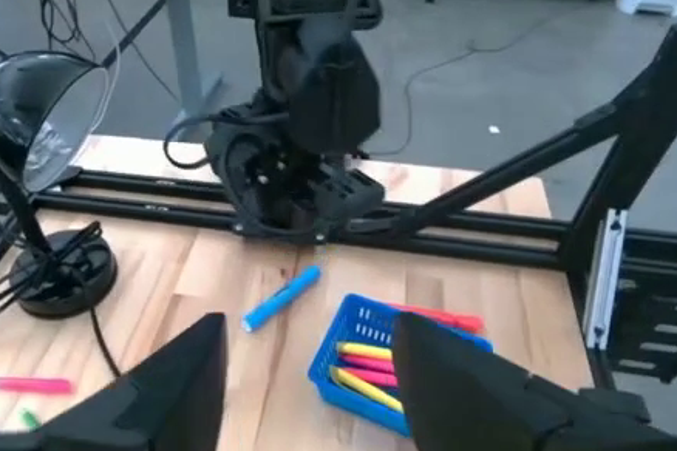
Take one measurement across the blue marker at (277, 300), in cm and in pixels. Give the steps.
Real size ≈ 11.9 cm
Endpoints: (243, 328), (319, 269)
Size in the image = sqrt((319 - 243)^2 + (328 - 269)^2) = 96 px
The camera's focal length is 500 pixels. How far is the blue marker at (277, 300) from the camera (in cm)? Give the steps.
Depth = focal length * real size / size in the image = 500 * 11.9 / 96 = 62.0 cm
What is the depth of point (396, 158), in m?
2.141
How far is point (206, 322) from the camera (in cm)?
10.0
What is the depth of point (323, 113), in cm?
32.3
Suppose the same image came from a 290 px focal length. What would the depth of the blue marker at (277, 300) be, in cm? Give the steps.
Depth = focal length * real size / size in the image = 290 * 11.9 / 96 = 35.9 cm
